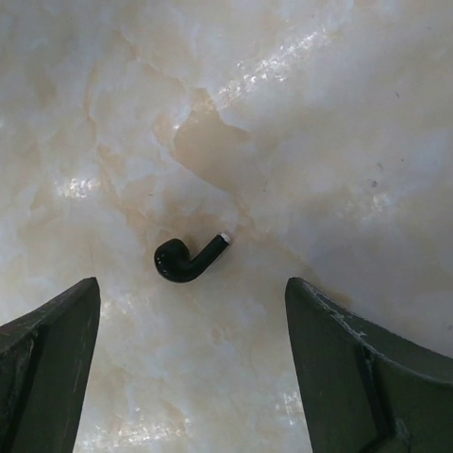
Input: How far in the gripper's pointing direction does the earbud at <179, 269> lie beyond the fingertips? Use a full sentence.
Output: The forward offset of the earbud at <179, 269> from the gripper's fingertips along the approach axis is 0.5 in.
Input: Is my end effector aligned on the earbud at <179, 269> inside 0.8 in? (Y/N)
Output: Y.
